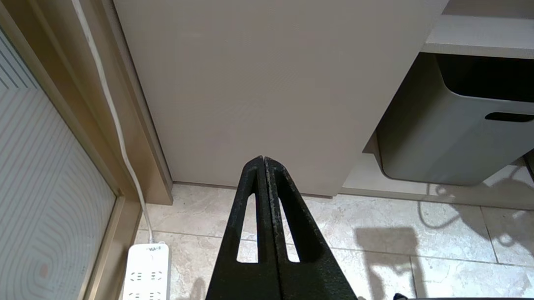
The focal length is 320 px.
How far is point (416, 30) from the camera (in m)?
0.403
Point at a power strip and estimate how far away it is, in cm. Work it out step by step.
Position in the image: (147, 272)
Endpoints: (123, 291), (168, 294)
Size in pixels = √((168 − 123)² + (294 − 291)²) = 45 px
True size ≈ 9.5 cm
Distance from the camera = focal length × true size ÷ size in pixels = 320 × 9.5 ÷ 45 = 67.6 cm
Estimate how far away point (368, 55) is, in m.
0.441
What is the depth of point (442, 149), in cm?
65.9
